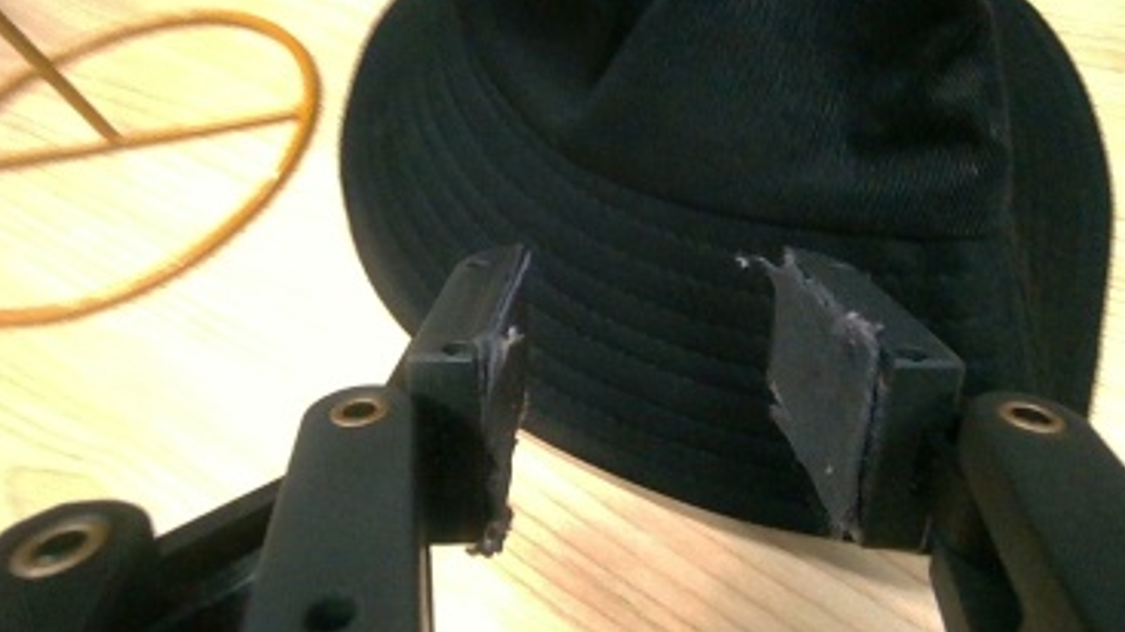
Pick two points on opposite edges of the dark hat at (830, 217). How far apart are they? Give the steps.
Actual size ≈ 22.8 cm
Edge pixels: (350, 217), (1108, 217)
Apparent size = 1108 - 350 = 758 px
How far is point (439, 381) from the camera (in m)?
0.074
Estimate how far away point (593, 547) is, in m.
0.158
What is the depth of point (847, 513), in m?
0.080
